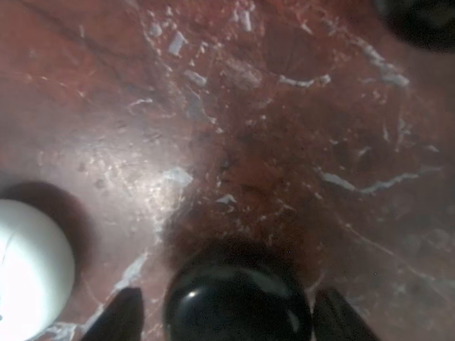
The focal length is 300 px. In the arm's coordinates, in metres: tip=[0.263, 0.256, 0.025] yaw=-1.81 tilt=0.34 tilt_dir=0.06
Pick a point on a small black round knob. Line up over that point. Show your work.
Small black round knob: pixel (238, 308)
Spot straight below the gripper: (227, 302)
Error right in the picture ≈ 0.003 m
Error up in the picture ≈ 0.001 m
Picture right, in the arm's axes = (cos(yaw), sin(yaw)) = (cos(-1.81), sin(-1.81)) = (-0.237, -0.972)
Picture up, in the arm's axes = (-sin(yaw), cos(yaw)) = (0.972, -0.237)
Move = error right * picture right + error up * picture up = 0.003 * (-0.237, -0.972) + 0.001 * (0.972, -0.237) = (0.000, -0.003) m
Target = tip + move = (0.263, 0.256) + (0.000, -0.003) = (0.263, 0.253) m
Distance to move = sqrt(0.000^2 + (-0.003)^2) = 0.003 m
Lined up already (within 0.02 m)? 0.003 < 0.02, so yes
